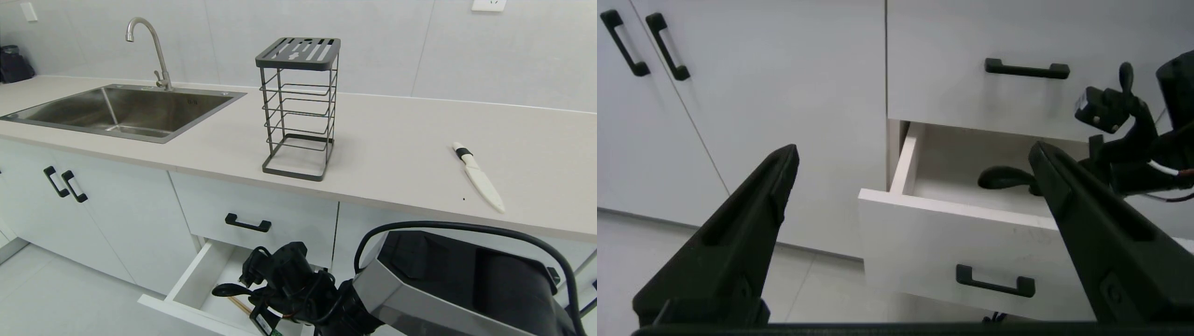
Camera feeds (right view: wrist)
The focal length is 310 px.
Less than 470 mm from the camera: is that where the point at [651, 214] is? Nope.
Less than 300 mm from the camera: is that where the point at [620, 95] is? Nope.
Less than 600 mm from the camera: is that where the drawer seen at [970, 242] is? Yep.
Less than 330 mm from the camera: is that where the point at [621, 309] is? Nope.
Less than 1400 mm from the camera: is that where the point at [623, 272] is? Yep.
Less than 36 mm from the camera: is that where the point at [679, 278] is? Nope.
